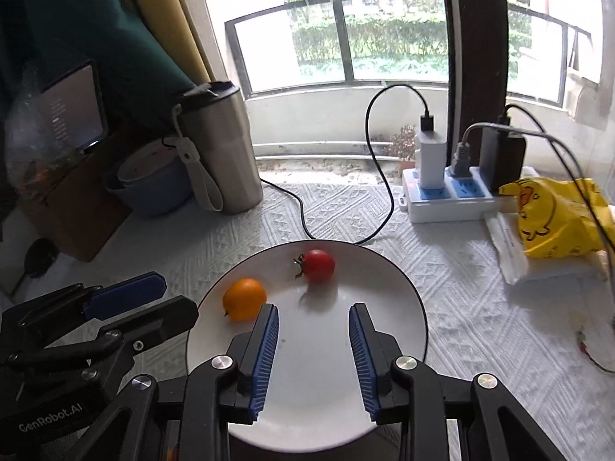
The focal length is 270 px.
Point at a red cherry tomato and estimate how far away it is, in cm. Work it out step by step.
Position in the image: (318, 264)
Edges: (300, 266), (335, 266)
Span in pixels = 335 - 300 = 35 px
Physical span ≈ 2.9 cm
Depth = focal length * physical span / span in pixels = 270 * 2.9 / 35 = 22.4 cm
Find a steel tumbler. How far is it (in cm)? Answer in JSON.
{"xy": [223, 148], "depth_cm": 28.0}
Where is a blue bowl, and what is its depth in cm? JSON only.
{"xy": [151, 183], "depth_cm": 31.0}
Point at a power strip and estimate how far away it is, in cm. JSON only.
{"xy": [450, 197], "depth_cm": 25.6}
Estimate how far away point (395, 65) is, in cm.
143.7
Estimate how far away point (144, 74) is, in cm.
25.0
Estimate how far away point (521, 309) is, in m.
0.18
